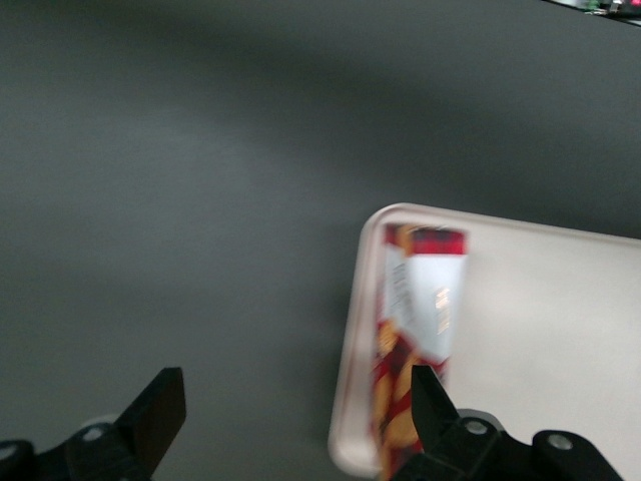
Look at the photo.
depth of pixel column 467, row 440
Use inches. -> 3.8 in.
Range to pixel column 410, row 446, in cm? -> 29.1 cm.
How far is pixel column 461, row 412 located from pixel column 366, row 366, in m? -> 0.106 m.
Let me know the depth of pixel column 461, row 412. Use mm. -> 383 mm.
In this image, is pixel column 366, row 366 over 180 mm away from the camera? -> Yes.
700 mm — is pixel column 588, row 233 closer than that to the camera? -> Yes.
